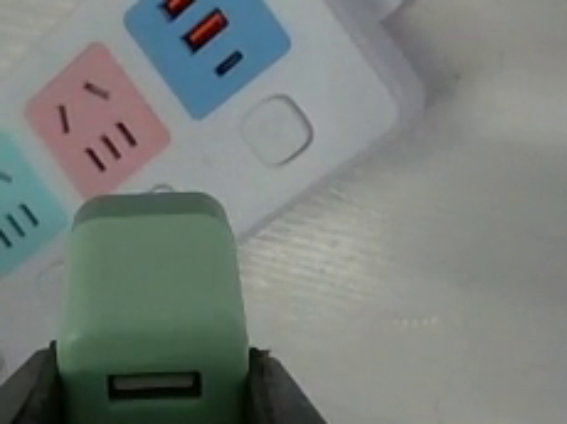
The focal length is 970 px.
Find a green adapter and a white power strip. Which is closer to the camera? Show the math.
Green adapter: pixel (154, 341), depth ≈ 12.8 cm
White power strip: pixel (230, 65), depth ≈ 24.6 cm
Comparison: 12.8 < 24.6
Closer: green adapter
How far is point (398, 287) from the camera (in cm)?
28.0
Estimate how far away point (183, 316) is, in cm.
13.1
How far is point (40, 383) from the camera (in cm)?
12.3
